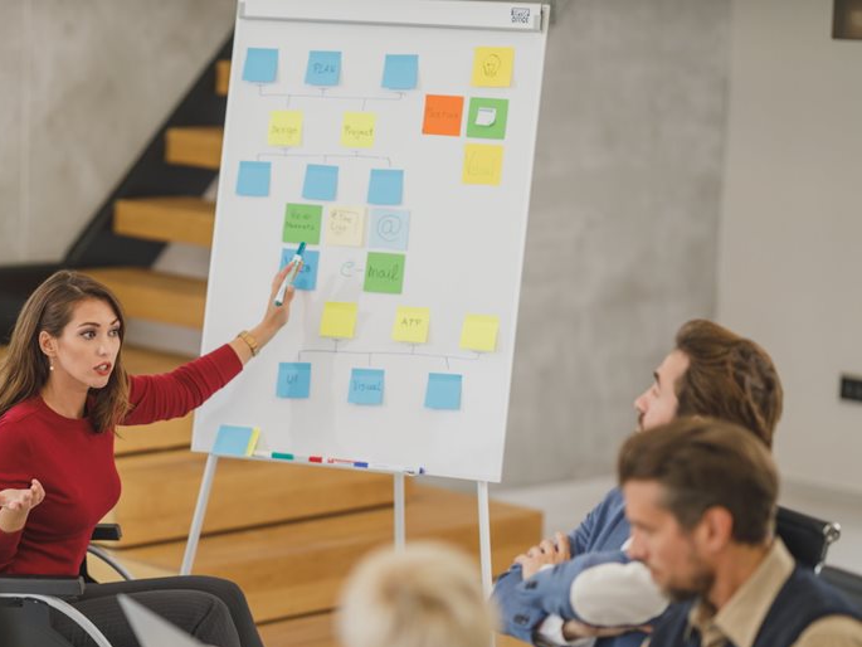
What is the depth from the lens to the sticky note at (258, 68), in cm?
740.2
